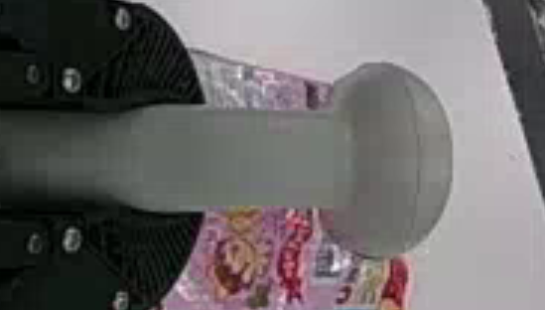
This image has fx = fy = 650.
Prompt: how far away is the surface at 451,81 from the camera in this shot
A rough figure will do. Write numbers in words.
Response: fifty-six centimetres

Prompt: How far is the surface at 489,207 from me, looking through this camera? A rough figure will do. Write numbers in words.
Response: fifty-three centimetres

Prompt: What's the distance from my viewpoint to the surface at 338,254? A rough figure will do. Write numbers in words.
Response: thirty-four centimetres

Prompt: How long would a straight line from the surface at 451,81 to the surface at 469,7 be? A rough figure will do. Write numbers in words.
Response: eleven centimetres

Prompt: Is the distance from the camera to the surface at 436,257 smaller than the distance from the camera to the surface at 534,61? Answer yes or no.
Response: yes

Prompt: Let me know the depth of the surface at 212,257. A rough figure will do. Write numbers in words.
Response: thirty-one centimetres

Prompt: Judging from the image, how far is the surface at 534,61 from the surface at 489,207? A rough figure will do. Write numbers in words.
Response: two hundred five centimetres

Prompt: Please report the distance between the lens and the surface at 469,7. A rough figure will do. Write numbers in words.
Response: sixty-three centimetres

